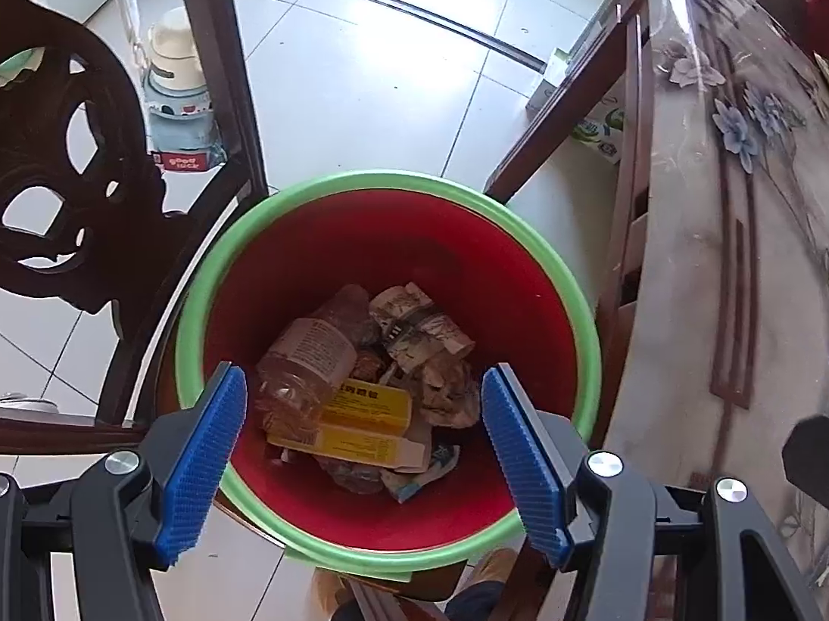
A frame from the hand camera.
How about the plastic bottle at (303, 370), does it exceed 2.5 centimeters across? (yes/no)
Yes
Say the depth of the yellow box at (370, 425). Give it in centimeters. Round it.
Roughly 38 centimeters.
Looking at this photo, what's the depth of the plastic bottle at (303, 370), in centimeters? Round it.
It's 33 centimeters away.
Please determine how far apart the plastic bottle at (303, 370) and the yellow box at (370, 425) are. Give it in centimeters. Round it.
Around 9 centimeters.
